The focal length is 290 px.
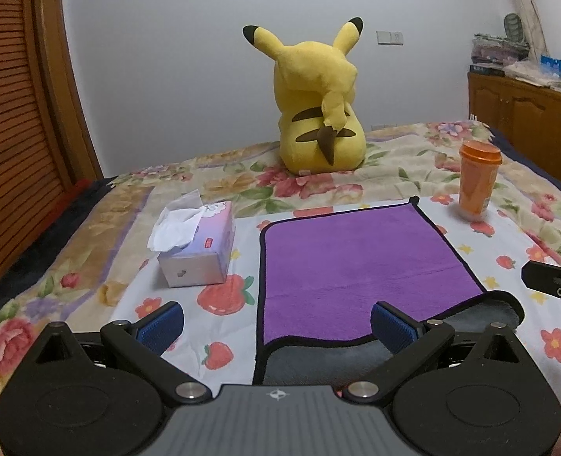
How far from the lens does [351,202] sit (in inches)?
24.01

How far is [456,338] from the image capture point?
0.283 feet

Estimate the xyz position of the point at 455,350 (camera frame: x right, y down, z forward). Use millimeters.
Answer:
(62, 43, 83)

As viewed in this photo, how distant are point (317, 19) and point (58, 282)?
5.691ft

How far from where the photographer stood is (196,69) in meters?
1.483

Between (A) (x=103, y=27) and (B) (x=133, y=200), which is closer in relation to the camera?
(B) (x=133, y=200)

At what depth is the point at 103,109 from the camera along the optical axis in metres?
1.536

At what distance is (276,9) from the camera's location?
1.328 meters

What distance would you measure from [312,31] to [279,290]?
1.610m

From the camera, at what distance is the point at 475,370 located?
58 mm

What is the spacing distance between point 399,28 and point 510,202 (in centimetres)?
147.2

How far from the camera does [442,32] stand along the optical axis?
1.356 meters

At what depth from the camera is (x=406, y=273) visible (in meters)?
0.370

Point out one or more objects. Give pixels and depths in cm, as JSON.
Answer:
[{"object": "tissue box", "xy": [198, 252], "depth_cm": 38.6}, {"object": "towel", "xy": [355, 263], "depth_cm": 40.3}, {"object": "bed", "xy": [394, 169], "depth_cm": 72.1}, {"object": "grey underside", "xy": [316, 365], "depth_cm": 25.1}]

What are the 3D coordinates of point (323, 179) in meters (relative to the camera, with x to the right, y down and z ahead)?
(0.106, -0.119, 0.709)

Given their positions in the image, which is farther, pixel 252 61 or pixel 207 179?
pixel 252 61

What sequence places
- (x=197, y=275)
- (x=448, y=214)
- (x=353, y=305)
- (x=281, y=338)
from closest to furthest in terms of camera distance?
(x=281, y=338), (x=353, y=305), (x=197, y=275), (x=448, y=214)

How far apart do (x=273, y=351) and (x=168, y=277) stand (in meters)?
0.219
